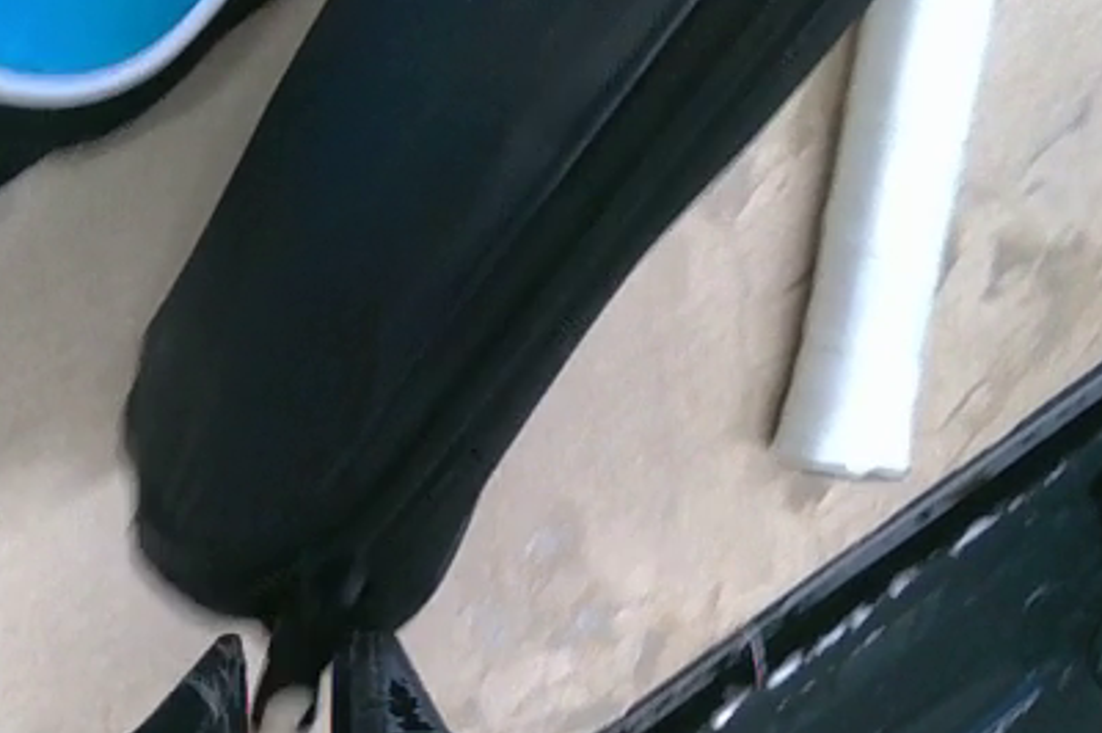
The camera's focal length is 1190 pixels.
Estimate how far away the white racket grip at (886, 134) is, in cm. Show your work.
True size ≈ 2.8 cm
Opposite edges: (842, 126), (966, 151)
Size in the image = √((966 - 842)² + (151 - 126)²) = 126 px
Distance from the camera = focal length × true size / size in the image = 1190 × 2.8 / 126 = 26.4 cm
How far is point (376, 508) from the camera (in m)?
0.144
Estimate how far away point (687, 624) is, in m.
0.288
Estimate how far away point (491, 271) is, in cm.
14.1
